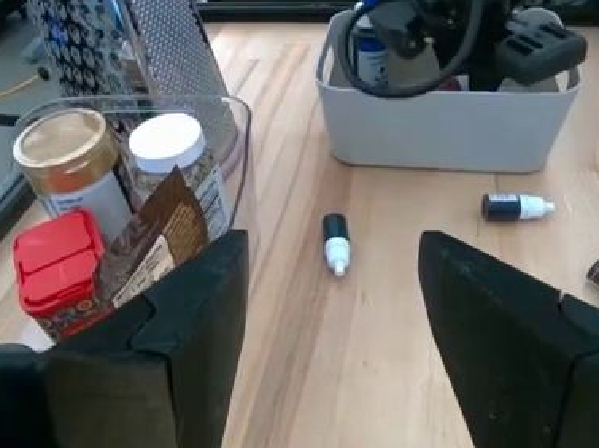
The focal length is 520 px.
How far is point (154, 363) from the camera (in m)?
0.06
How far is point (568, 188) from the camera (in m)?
0.40
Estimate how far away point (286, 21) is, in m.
0.66
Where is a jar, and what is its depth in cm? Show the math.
Location: (65, 146)
Endpoints: (40, 199), (118, 156)
Size in pixels = √((118 - 40)² + (199 - 156)²) = 89 px
True size ≈ 5.3 cm
Depth = focal length · true size / size in pixels = 520 · 5.3 / 89 = 31.0 cm
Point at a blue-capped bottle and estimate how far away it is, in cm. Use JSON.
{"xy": [372, 62], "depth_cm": 42.2}
